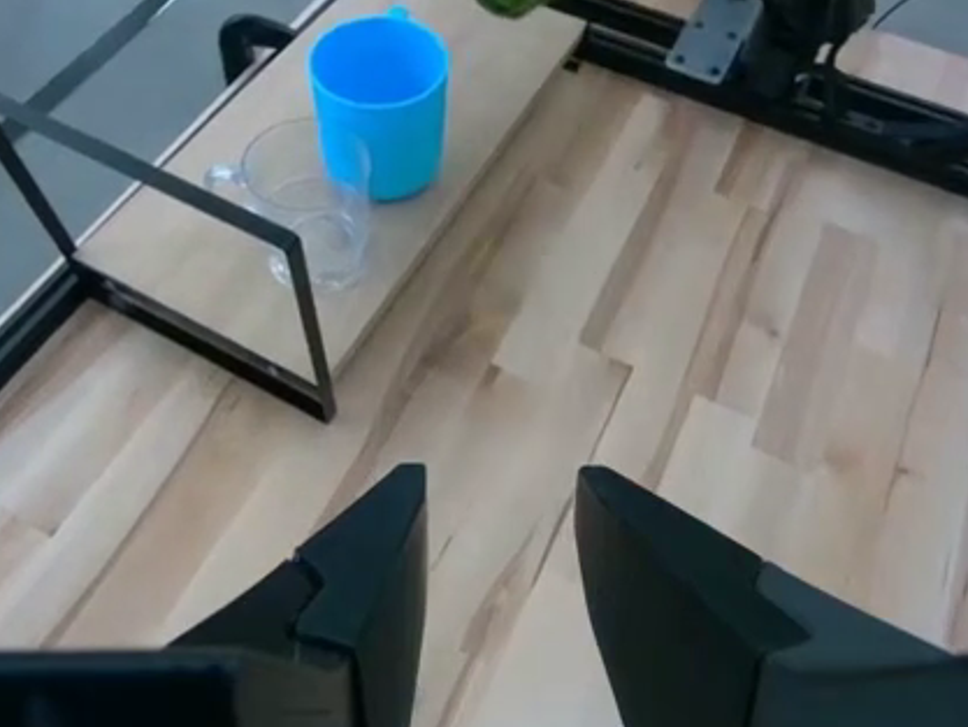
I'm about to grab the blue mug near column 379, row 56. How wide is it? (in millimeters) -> approx. 88 mm
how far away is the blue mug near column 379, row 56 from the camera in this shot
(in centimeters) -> approx. 54.2 cm
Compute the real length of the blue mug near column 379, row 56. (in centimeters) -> approx. 12.4 cm
